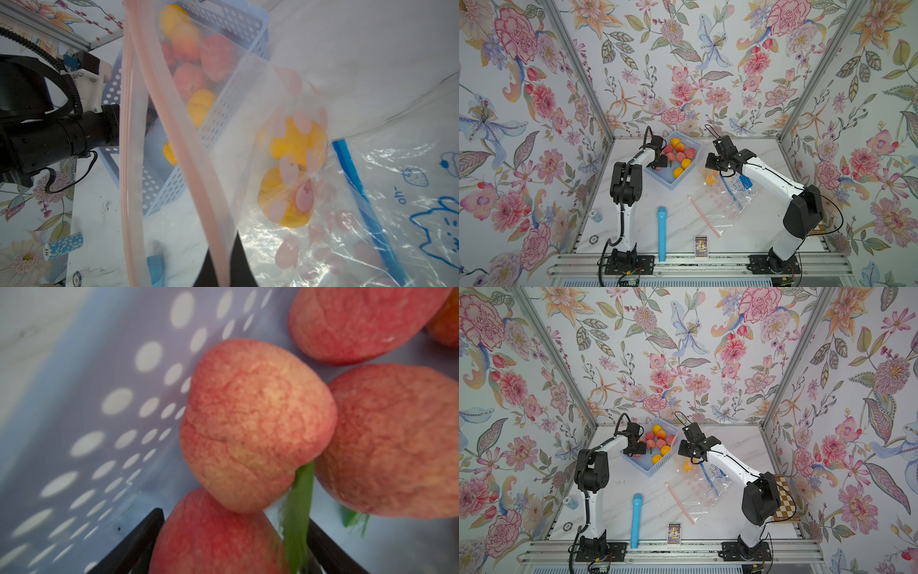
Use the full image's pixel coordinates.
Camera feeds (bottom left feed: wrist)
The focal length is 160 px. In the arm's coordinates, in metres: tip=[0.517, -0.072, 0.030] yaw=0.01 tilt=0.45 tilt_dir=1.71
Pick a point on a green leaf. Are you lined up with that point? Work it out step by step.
Green leaf: pixel (298, 510)
Where the gripper would land: (228, 506)
Gap right in the image ≈ 0.030 m
Gap up in the image ≈ 0.020 m (as if seen from straight overhead; perspective puts the point's pixel below the landing spot)
Image right, in the arm's axes = (cos(yaw), sin(yaw)) = (cos(0.01), sin(0.01)) = (1.000, 0.010)
Image up, in the arm's axes = (-sin(yaw), cos(yaw)) = (-0.010, 1.000)
Move = gap right * image right + gap up * image up = 0.030 * (1.000, 0.010) + 0.020 * (-0.010, 1.000) = (0.030, 0.020) m
New position = tip + move = (0.517, -0.072) + (0.030, 0.020) = (0.547, -0.052) m
Distance to move = sqrt(0.030^2 + 0.020^2) = 0.036 m
Lined up (within 0.02 m)? 0.036 >= 0.02, so no
